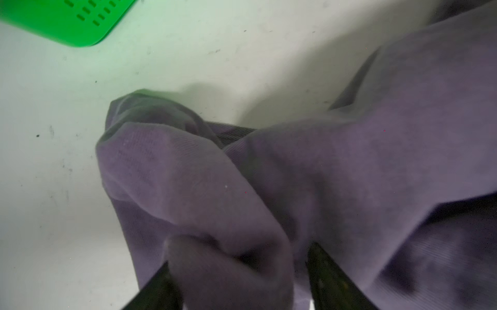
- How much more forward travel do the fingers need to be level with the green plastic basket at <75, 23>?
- ~11 centimeters
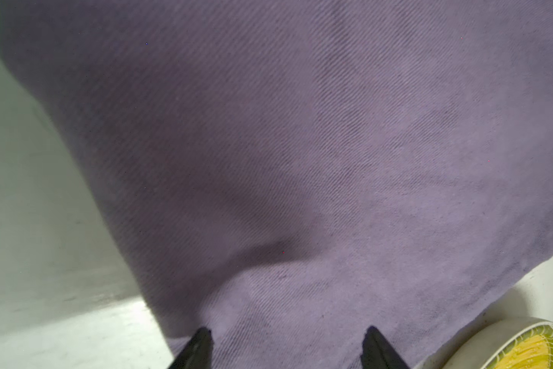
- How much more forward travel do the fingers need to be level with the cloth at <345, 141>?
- ~4 centimeters
